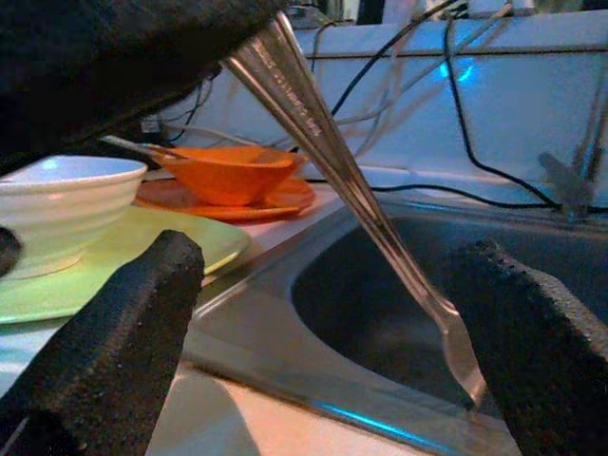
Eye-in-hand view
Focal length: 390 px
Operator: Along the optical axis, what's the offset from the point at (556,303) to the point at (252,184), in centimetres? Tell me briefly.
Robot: Just about 36.6 cm.
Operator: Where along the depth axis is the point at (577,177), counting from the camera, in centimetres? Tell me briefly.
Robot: Estimated at 41.6 cm.
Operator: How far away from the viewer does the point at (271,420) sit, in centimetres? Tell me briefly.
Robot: Somewhere near 13.5 cm.
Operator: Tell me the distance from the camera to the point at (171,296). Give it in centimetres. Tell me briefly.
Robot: Roughly 8.0 cm from the viewpoint.
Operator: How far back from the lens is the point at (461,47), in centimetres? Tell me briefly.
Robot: About 45.8 cm from the camera.
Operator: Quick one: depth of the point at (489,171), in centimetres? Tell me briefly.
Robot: I'd estimate 46.2 cm.
